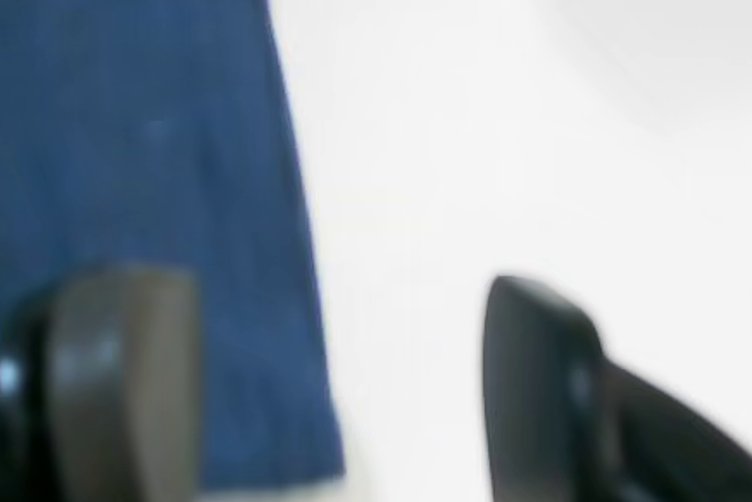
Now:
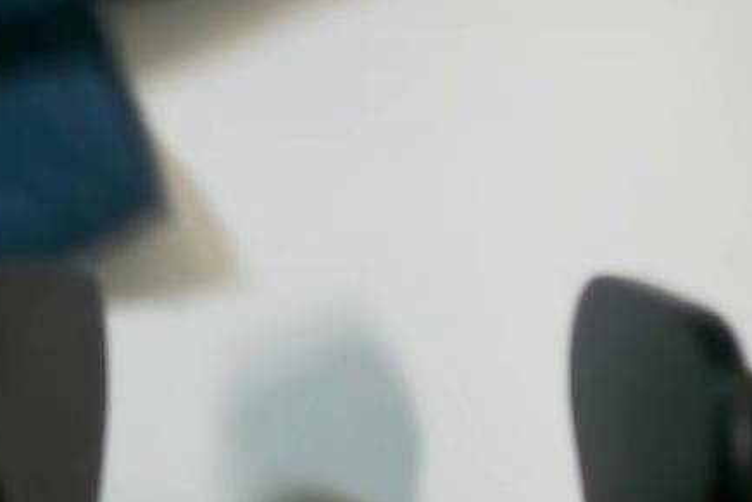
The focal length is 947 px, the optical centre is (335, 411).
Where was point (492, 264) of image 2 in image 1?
[421, 357]
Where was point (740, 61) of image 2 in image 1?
[611, 239]
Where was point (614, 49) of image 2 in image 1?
[528, 213]
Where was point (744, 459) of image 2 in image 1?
on the gripper
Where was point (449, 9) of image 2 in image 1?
[417, 158]
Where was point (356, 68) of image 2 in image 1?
[344, 190]
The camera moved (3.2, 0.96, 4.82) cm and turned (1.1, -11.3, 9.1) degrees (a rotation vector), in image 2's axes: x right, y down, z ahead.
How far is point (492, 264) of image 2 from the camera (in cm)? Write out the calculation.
Same point in image 1: (421, 357)
Lens distortion: small
Corrected for the turn = (421, 357) rotated by (-1.1, 11.3, -9.1) degrees = (606, 345)
Disparity in x = 606 - 492 = 114 px
Pixels from centre = 606 - 335 = 271 px
Depth = (focal length × move right - pixels from centre × move ahead) / disparity = (947 × 3.2 - 271 × 4.82) / 114 = (3030.4 - 1306.22) / 114 = 1724.18 / 114 = 15.1 cm
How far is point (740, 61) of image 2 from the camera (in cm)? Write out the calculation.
Same point in image 1: (611, 239)
Lens distortion: small
Corrected for the turn = (611, 239) rotated by (-1.1, 11.3, -9.1) degrees = (794, 185)
Disparity in y = 185 - 61 = 124 px
Pixels from centre = 185 - 411 = -226 px
Depth = (focal length × move down - pixels from centre × move ahead) / disparity = (947 × 0.96 - (-226) × 4.82) / 124 = (909.12 - (-1089.32)) / 124 = 1998.44 / 124 = 16.1 cm
